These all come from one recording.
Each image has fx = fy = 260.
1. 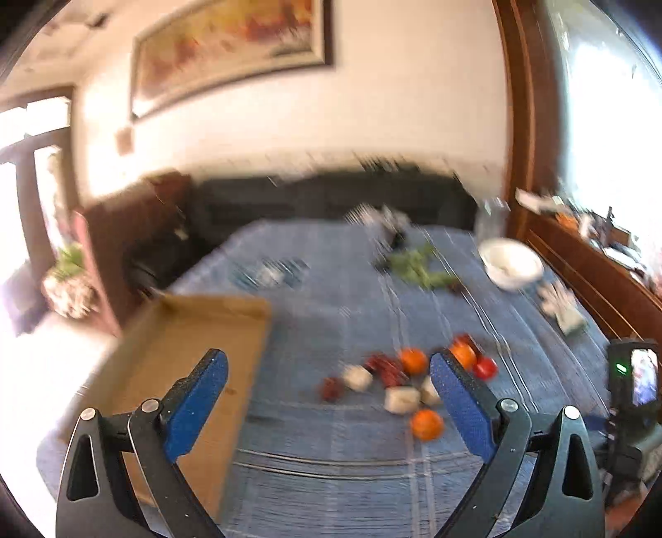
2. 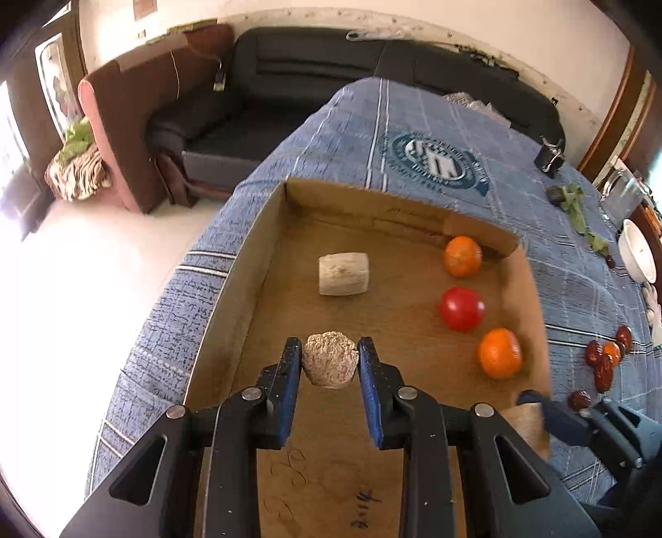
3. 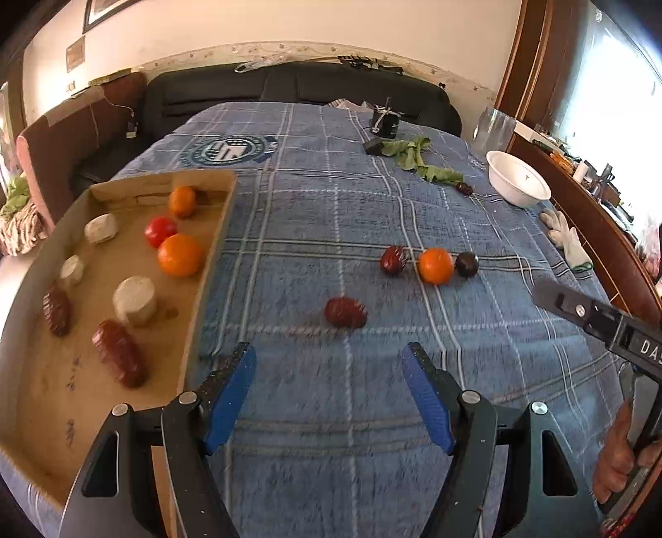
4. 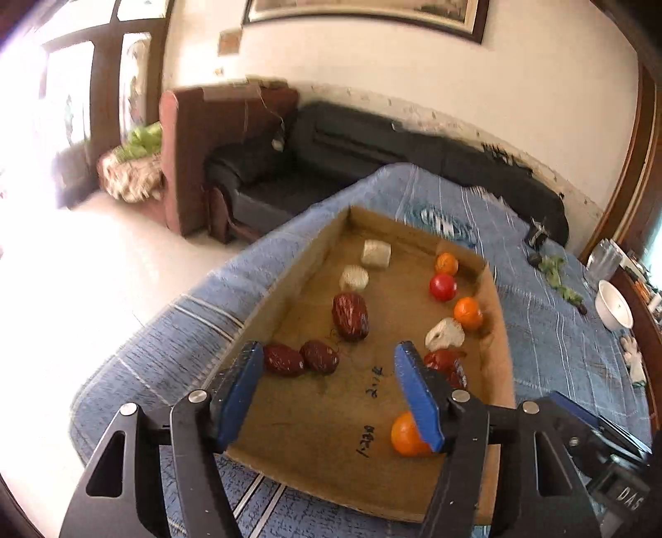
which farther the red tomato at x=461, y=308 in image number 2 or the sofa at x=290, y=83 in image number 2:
The sofa
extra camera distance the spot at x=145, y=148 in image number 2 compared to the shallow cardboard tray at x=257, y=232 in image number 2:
74.4 cm
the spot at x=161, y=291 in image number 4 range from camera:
108.6 cm
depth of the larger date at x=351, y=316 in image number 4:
19.7 cm
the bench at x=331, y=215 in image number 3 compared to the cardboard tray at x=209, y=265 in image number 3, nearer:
The cardboard tray
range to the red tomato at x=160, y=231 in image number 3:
17.5 cm
